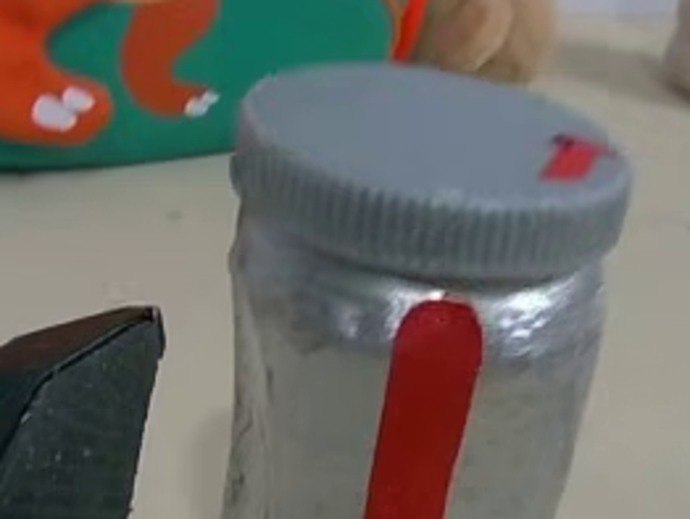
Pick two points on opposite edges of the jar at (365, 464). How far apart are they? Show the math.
Physical size: about 4.2 cm
Opposite edges: (235, 441), (557, 500)
Size in pixels = sqrt((557 - 235)^2 + (500 - 441)^2) = 327 px
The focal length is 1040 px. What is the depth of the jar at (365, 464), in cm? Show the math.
Depth = focal length * physical size / size in pixels = 1040 * 4.2 / 327 = 13.4 cm
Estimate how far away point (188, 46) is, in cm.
36.3
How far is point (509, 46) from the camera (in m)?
0.461
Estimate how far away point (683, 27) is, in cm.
56.9
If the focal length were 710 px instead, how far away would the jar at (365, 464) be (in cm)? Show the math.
Depth = focal length * physical size / size in pixels = 710 * 4.2 / 327 = 9.1 cm
